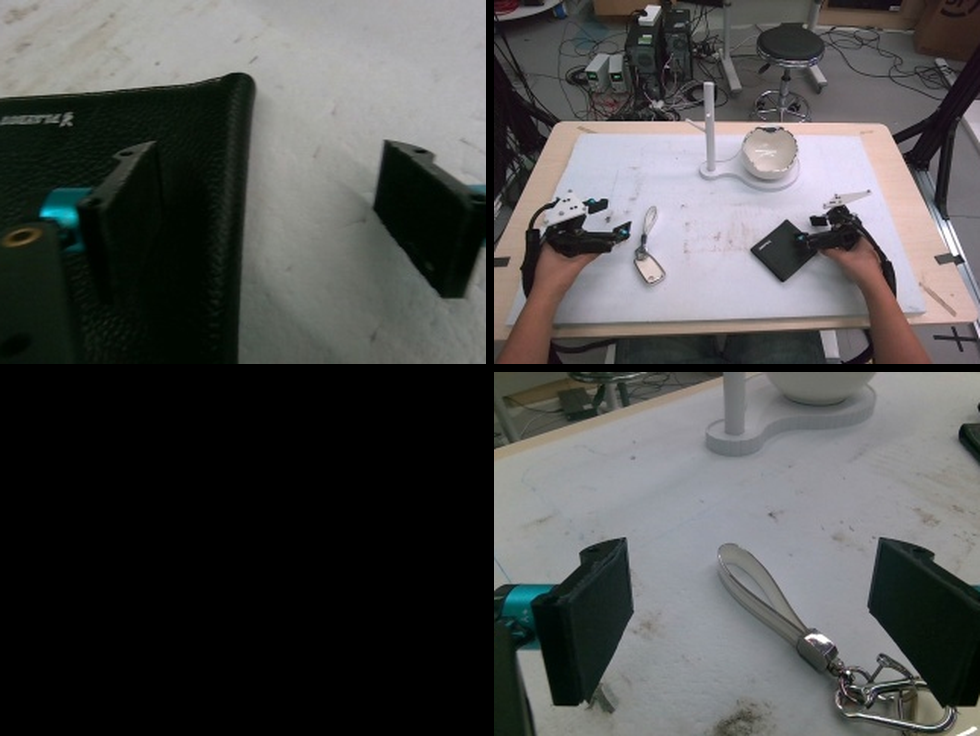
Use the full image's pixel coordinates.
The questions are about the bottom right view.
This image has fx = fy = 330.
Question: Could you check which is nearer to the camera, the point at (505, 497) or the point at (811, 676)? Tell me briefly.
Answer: I'd say the point at (811, 676).

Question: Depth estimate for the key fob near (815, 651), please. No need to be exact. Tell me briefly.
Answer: That's 6 in.

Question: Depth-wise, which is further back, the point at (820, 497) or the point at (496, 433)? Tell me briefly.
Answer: the point at (496, 433)

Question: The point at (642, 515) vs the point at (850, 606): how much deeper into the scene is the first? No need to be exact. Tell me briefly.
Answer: Just about 2 in.

